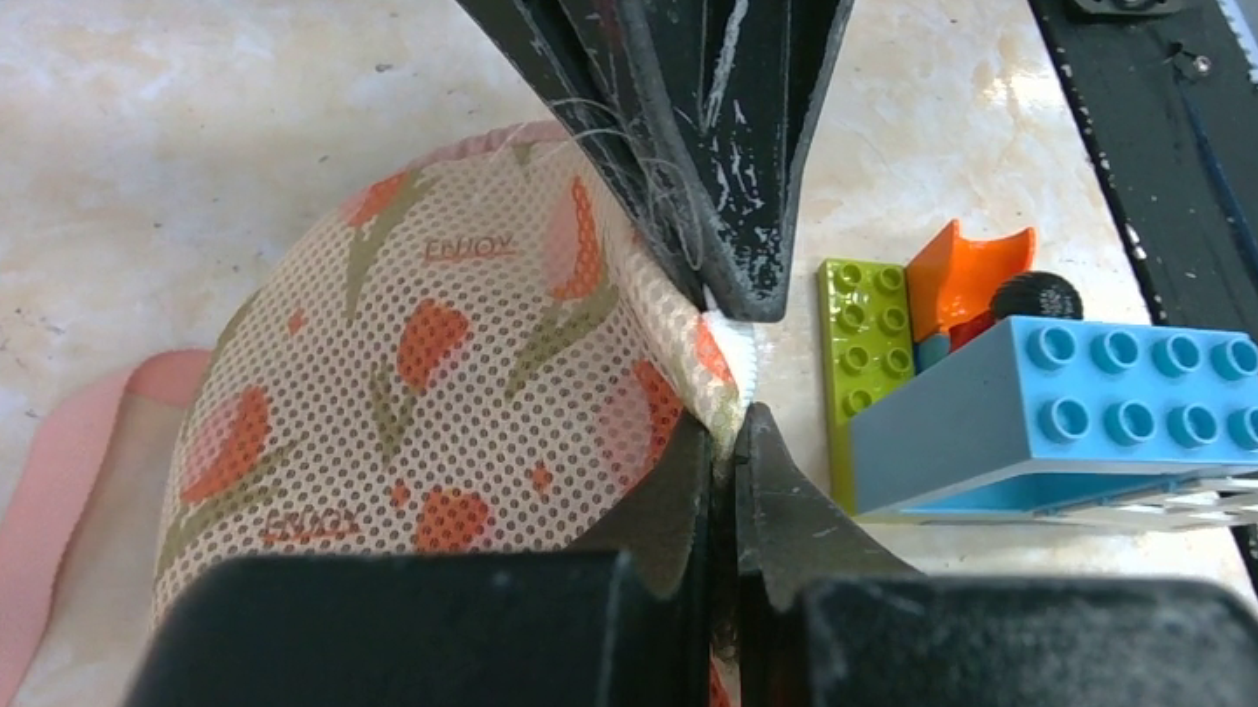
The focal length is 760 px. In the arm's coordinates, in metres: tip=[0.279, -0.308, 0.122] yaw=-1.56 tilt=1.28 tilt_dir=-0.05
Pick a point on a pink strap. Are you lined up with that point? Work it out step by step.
Pink strap: at (72, 439)
Going straight down, the gripper lands at: (672, 512)
Gap right in the picture ≈ -0.174 m
Gap up in the picture ≈ 0.014 m
Picture right, in the arm's axes = (cos(yaw), sin(yaw)) = (cos(-1.56), sin(-1.56)) = (0.011, -1.000)
Picture up, in the arm's axes = (-sin(yaw), cos(yaw)) = (1.000, 0.011)
Move = gap right × picture right + gap up × picture up = -0.174 × (0.011, -1.000) + 0.014 × (1.000, 0.011) = (0.012, 0.174) m
Target = tip + move = (0.279, -0.308) + (0.012, 0.174) = (0.291, -0.134) m
Length of the move = √(0.012² + 0.174²) = 0.174 m
Lined up (within 0.02 m)? 0.174 ≥ 0.02, so no
